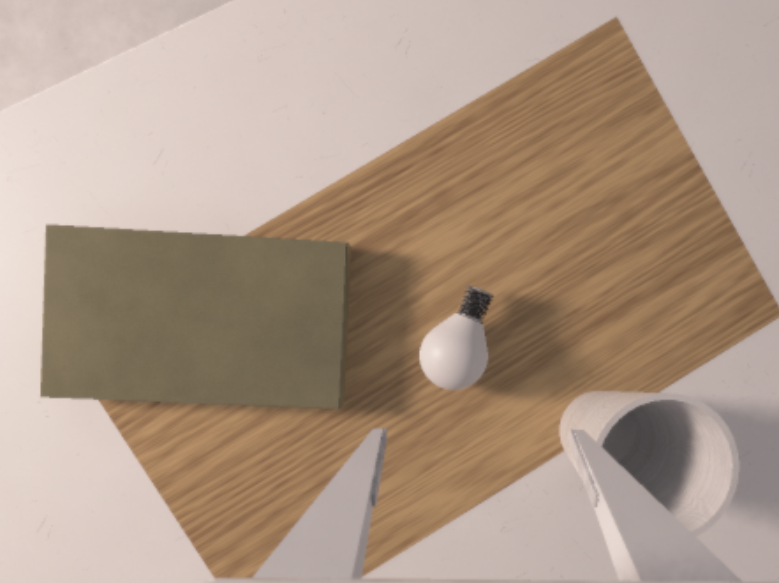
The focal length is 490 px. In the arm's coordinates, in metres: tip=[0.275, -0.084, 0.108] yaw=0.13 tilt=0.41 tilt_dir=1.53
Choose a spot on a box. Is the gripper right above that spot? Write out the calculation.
Box: at (194, 317)
Going straight down, the gripper lands at: (446, 382)
Error right in the picture ≈ -0.133 m
Error up in the picture ≈ 0.034 m
Picture right, in the arm's axes = (cos(yaw), sin(yaw)) = (cos(0.13), sin(0.13)) = (0.992, 0.130)
Picture up, in the arm's axes = (-sin(yaw), cos(yaw)) = (-0.130, 0.992)
Move = error right · picture right + error up · picture up = -0.133 · (0.992, 0.130) + 0.034 · (-0.130, 0.992) = (-0.136, 0.016) m
Target = tip + move = (0.275, -0.084) + (-0.136, 0.016) = (0.139, -0.068) m
Distance to move = √((-0.136)² + 0.016²) = 0.137 m
Lined up (within 0.02 m)? 0.137 ≥ 0.02, so no
